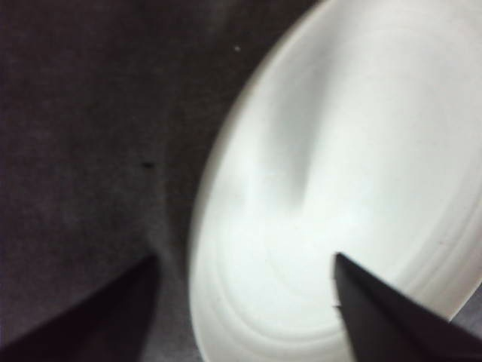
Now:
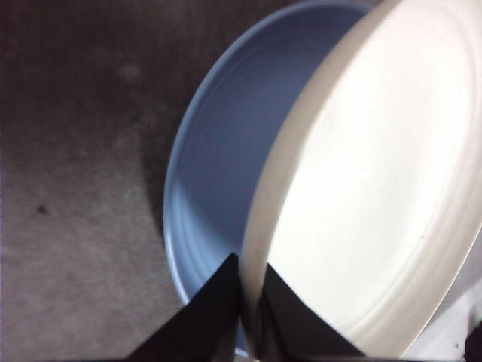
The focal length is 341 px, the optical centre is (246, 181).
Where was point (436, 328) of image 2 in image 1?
out of view
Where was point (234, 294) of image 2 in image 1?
on the gripper
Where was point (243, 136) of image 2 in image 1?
out of view
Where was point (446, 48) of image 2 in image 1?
out of view
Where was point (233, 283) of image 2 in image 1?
on the gripper
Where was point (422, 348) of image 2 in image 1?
out of view
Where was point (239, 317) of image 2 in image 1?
on the gripper
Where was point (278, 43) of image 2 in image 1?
out of view
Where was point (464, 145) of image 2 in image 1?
out of view
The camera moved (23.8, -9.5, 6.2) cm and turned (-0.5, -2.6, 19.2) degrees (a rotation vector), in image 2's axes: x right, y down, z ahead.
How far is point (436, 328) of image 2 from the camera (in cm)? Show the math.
Match in image 1: out of view, so can't triangulate
Estimated depth ≈ 34.7 cm
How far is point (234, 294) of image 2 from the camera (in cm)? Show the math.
Match in image 1: it moves with the camera, so can't triangulate
Estimated depth ≈ 9.8 cm
